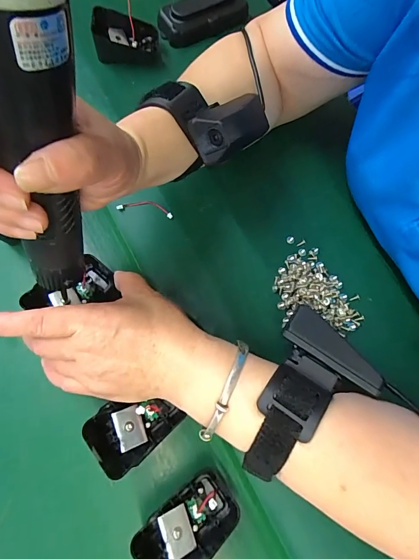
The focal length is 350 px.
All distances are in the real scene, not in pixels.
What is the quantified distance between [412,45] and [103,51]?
29.1 centimetres

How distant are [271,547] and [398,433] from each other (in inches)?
5.86

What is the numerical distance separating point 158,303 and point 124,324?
1.22 inches

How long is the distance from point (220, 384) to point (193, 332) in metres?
0.038

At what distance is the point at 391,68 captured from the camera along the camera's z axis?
0.721 feet

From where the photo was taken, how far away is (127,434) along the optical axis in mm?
272

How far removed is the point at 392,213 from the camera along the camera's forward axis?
27.2 cm

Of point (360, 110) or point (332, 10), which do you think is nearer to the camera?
point (332, 10)

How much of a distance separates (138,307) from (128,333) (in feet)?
0.068

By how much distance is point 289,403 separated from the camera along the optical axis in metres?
0.212

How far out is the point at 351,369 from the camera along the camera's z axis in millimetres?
236

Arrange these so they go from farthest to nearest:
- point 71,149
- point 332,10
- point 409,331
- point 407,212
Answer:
1. point 409,331
2. point 407,212
3. point 332,10
4. point 71,149

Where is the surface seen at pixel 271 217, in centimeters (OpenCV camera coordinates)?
(6.1, -6.2, 34.0)

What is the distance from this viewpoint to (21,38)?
104 mm

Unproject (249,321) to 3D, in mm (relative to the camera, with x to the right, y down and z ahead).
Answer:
(35, 35, 311)

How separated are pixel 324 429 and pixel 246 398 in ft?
0.150

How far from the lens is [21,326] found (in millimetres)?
228

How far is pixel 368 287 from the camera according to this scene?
1.064ft

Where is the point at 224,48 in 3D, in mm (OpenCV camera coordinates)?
(13, -200, 280)

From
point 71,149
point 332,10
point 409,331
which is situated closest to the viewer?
point 71,149

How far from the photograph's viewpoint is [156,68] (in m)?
0.366

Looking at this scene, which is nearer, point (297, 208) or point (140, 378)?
point (140, 378)
